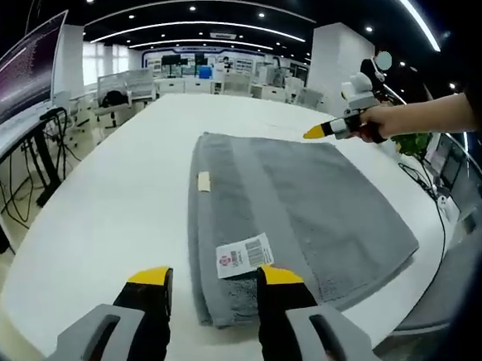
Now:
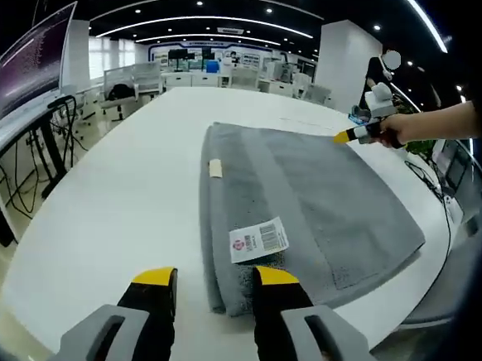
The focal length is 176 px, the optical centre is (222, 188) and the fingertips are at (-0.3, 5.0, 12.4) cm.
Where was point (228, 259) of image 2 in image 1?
[214, 274]
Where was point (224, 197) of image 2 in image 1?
[212, 211]
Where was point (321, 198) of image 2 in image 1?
[310, 209]
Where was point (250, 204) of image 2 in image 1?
[237, 218]
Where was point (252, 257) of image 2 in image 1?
[238, 272]
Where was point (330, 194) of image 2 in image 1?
[319, 204]
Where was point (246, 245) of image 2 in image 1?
[232, 261]
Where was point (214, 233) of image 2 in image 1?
[201, 247]
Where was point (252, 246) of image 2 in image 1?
[238, 262]
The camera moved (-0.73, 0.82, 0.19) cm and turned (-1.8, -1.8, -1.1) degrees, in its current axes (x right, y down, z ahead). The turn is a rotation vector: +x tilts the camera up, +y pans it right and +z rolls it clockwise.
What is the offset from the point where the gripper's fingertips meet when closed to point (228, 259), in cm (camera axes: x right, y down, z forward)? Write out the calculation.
In image 1: (214, 274)
Lens distortion: small
Corrected for the turn = (214, 274) rotated by (1.8, 1.8, 1.1) degrees = (218, 267)
Disparity in x = 218 − 228 = -10 px
Pixels from centre = 218 − 222 = -4 px
Depth = (focal length × move right − pixels from centre × move ahead) / disparity = (176 × (-0.73) − (-4) × 0.19) / (-10) = (-128.48 − (-0.76)) / (-10) = -127.72 / (-10) = 12.8 cm
Right of the camera ≈ 0.4 cm
Down from the camera ≈ 5.4 cm
Offset = (right, down, depth) − fingertips = (0.4, 5.4, 12.8) − (-0.3, 5.0, 12.4) = (0.7, 0.4, 0.4) cm
Between the fingers? yes
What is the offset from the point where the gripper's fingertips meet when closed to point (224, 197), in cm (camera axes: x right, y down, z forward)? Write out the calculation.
In image 1: (212, 211)
Lens distortion: small
Corrected for the turn = (212, 211) rotated by (1.8, 1.8, 1.1) degrees = (217, 205)
Disparity in y = 205 − 197 = 8 px, too small to triangulate
Depth by eye ≈ 19.3 cm
Right of the camera = (x − centre x) × depth / focal length = (224 − 222) × 19.3 / 176 = 0.2 cm
Down from the camera = (y − centre y) × depth / focal length = (197 − 188) × 19.3 / 176 = 1.0 cm
Offset = (right, down, depth) − fingertips = (0.2, 1.0, 19.3) − (-0.3, 5.0, 12.4) = (0.5, -4.0, 6.9) cm
Between the fingers? no
